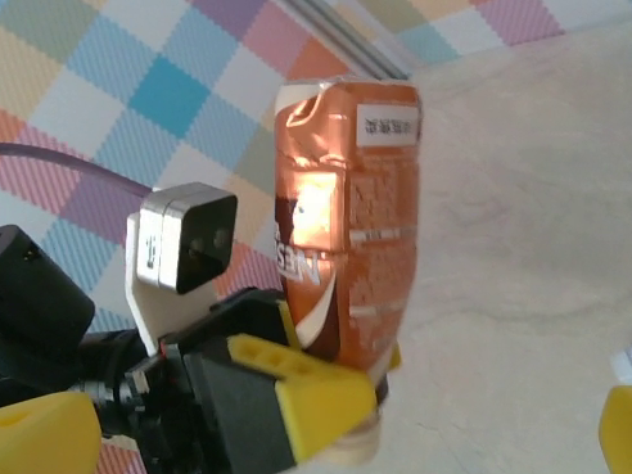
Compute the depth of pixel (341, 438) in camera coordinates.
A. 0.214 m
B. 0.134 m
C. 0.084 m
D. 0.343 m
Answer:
A. 0.214 m
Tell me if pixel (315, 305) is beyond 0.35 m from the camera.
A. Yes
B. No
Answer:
B. No
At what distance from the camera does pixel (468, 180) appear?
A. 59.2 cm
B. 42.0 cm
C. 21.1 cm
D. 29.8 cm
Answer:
A. 59.2 cm
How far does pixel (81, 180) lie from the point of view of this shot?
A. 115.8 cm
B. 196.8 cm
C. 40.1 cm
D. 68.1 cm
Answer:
D. 68.1 cm
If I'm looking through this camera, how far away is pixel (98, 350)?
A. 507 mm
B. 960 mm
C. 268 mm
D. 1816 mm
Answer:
C. 268 mm
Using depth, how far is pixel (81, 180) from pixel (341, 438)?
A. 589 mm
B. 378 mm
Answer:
A. 589 mm
